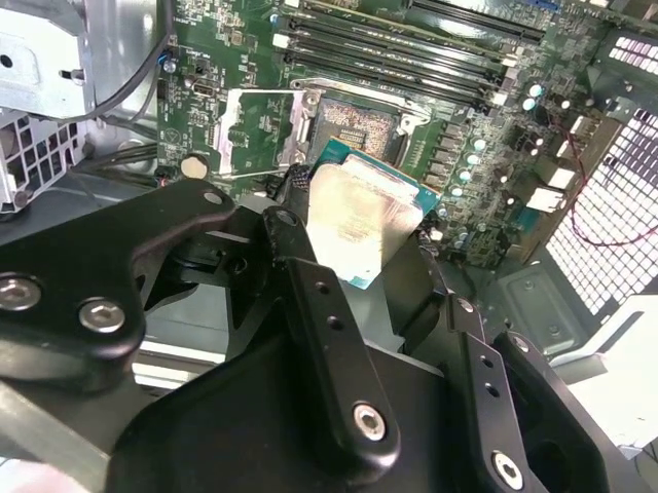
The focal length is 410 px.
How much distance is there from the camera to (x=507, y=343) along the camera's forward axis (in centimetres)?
11.0

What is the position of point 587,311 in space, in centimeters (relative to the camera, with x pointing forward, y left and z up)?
(26.1, -16.8, -4.3)

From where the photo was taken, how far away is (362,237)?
0.478ft

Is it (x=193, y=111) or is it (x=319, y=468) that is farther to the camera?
(x=193, y=111)

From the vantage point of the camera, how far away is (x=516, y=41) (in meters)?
0.26

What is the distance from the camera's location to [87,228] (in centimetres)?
7.7

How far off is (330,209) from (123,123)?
252mm

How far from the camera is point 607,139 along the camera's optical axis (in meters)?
0.27

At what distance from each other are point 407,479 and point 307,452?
0.02 m

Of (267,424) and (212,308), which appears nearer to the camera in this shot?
(267,424)

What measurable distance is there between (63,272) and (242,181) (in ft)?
0.88

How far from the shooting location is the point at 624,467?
0.08 m

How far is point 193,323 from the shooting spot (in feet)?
0.80

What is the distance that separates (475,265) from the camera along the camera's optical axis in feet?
1.22

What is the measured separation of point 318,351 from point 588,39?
0.30 meters

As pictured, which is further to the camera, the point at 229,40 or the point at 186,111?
the point at 186,111

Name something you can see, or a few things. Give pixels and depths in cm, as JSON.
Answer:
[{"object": "cpu cover", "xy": [258, 128], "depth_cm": 30.2}]

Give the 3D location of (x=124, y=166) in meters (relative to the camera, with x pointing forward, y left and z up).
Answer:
(0.341, 0.170, 0.065)
